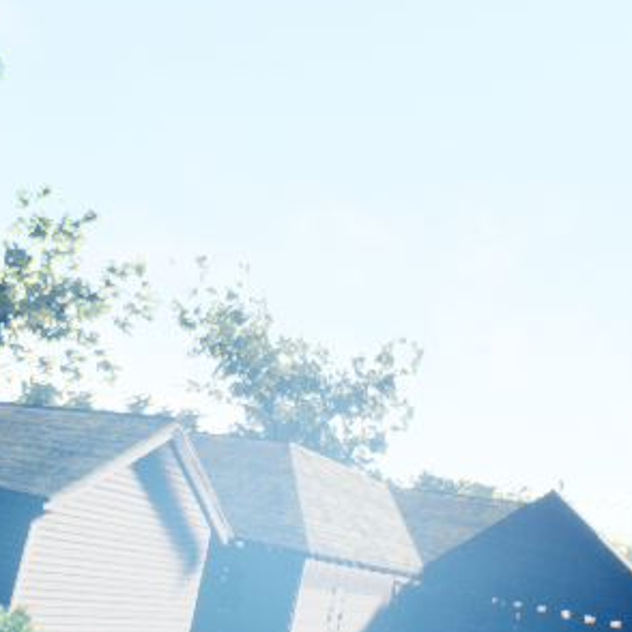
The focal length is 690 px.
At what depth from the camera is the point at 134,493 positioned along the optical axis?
14.8 meters

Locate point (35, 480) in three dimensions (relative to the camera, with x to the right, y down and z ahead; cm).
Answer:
(-555, 333, 1323)

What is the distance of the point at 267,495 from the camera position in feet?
79.7

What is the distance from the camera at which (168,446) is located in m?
15.8

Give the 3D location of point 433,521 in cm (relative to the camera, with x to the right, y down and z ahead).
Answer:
(571, 1015, 3214)

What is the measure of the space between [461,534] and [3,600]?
22869mm

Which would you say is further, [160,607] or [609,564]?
[609,564]

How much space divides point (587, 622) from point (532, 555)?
4816 millimetres

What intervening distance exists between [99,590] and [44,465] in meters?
2.91

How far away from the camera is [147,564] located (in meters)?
15.0

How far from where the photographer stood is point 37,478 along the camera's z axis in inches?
525

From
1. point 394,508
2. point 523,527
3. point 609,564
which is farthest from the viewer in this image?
point 394,508

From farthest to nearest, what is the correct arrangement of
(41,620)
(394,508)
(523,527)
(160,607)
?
(394,508) > (523,527) > (160,607) > (41,620)

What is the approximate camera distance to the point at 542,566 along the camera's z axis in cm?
2606

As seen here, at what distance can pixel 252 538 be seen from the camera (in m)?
21.5

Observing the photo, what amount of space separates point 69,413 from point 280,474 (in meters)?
10.7

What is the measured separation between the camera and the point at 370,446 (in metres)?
48.7

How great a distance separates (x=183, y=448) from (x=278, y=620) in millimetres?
8124

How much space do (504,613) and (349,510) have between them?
7563 mm

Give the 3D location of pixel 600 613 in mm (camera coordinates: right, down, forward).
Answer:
(10845, 11362, 24296)

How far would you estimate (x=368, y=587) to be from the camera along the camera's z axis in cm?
2396

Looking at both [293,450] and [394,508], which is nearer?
[293,450]
